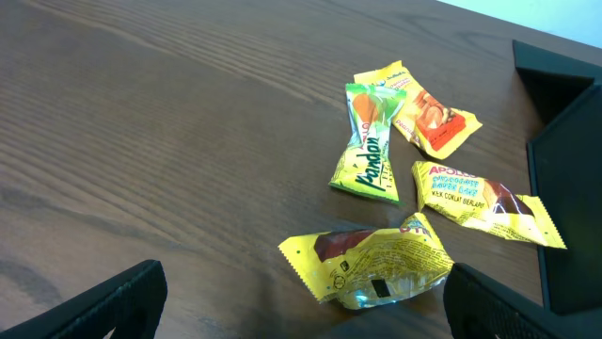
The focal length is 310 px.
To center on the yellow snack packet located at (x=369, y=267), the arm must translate right.
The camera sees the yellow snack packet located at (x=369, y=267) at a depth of 18 cm.
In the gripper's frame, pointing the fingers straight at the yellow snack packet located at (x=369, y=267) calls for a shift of 4 cm to the right and 6 cm down.
